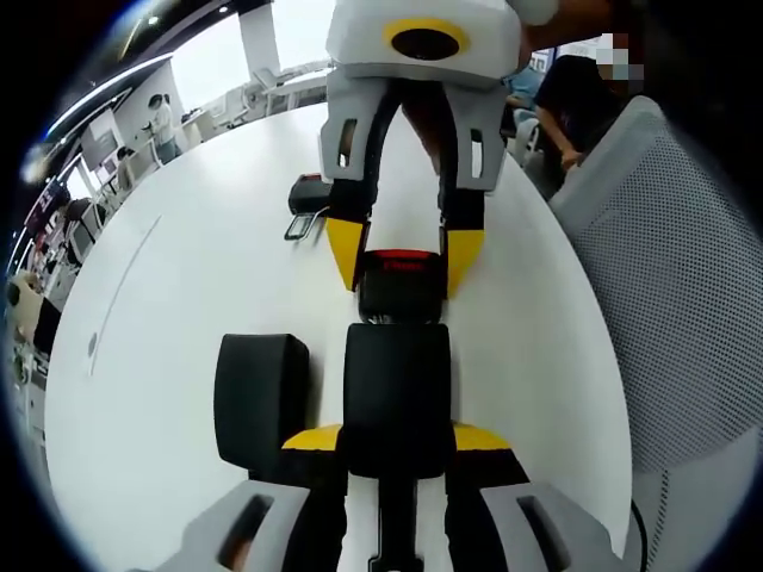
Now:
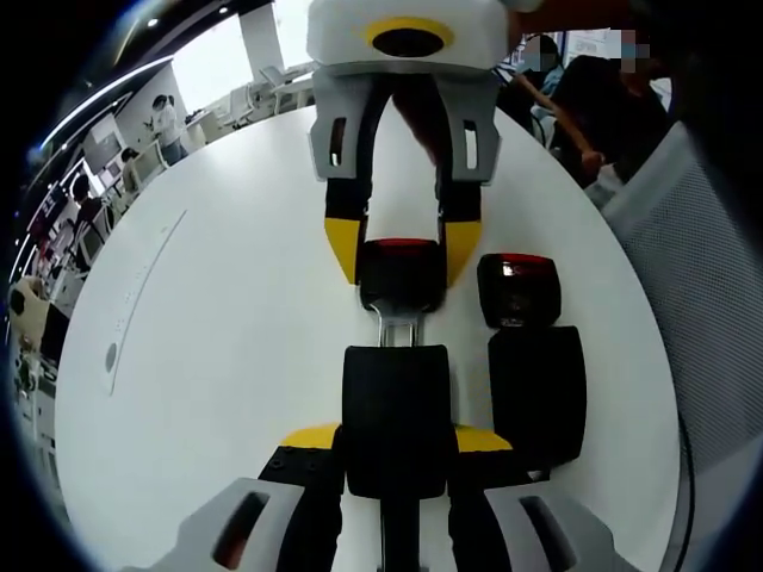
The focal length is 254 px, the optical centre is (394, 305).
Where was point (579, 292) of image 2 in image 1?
[494, 283]
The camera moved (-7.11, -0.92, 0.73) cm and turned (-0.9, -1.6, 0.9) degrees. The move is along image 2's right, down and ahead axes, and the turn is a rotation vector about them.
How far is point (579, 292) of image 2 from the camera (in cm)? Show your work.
Same point in image 1: (494, 283)
Lens distortion: too large to triangulate
Depth ≈ 16.2 cm
